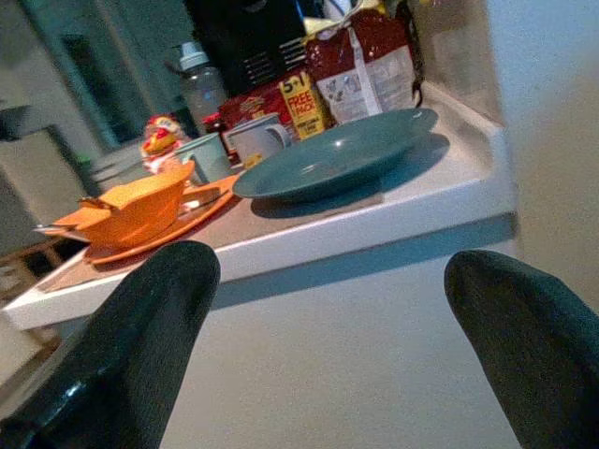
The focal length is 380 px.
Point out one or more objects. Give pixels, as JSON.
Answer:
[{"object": "teal plate", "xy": [338, 165]}]

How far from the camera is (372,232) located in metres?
0.309

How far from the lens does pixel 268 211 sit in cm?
39.4

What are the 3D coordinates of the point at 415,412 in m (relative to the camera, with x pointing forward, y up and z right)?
(0.431, -0.212, 0.129)

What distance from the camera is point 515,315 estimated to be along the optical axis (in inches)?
2.88

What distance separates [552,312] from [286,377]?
0.408 meters

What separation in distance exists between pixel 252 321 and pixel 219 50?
63.7 cm

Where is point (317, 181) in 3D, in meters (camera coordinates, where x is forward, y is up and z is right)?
(0.335, 0.038, 0.014)

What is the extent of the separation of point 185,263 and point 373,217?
23.6cm

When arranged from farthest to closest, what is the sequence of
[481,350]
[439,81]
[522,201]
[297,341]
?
[439,81]
[297,341]
[522,201]
[481,350]

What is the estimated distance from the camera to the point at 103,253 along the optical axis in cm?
44.8

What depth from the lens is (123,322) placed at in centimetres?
6.3

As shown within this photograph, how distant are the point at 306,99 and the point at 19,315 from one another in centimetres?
49.5

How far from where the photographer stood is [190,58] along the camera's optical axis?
0.757 meters

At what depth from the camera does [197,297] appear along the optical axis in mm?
88

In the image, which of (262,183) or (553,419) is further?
(262,183)

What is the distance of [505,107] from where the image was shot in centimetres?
26.1

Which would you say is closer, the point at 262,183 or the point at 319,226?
the point at 319,226
